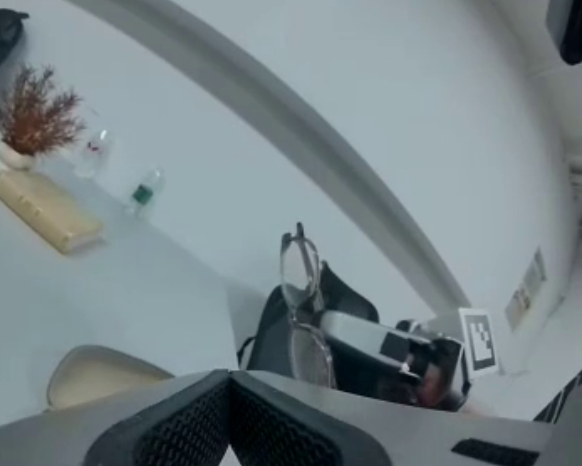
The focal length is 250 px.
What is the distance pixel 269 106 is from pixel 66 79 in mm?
858

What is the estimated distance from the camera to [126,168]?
83.6 centimetres

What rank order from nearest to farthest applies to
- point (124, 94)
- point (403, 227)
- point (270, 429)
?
1. point (270, 429)
2. point (124, 94)
3. point (403, 227)

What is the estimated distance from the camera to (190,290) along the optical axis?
657mm

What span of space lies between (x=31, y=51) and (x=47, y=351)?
130.4cm

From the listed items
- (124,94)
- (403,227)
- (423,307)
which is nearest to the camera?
(124,94)

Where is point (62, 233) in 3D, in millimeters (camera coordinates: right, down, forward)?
(-400, -3, 334)

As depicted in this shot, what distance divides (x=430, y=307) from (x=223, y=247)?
1265 millimetres

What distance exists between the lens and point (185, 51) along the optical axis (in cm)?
83.9

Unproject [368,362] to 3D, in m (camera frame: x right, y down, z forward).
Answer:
(0.068, 0.105, 0.200)

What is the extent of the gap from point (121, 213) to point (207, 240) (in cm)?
35.7

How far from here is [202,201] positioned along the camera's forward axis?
95.8 cm

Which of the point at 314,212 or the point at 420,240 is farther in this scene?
the point at 420,240

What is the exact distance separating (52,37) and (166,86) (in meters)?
0.60

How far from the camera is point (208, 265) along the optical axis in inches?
39.59

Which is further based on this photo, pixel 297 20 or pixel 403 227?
pixel 403 227

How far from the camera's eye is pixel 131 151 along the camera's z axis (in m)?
0.83

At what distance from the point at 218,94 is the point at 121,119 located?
0.40 m

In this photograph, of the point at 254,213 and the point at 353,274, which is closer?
the point at 254,213

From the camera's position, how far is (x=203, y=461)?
0.07 m

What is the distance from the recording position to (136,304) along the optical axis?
41.0cm

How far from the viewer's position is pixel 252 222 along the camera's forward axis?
1.04 m

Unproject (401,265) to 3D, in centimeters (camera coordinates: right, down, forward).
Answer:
(58.2, 16.4, 133.6)
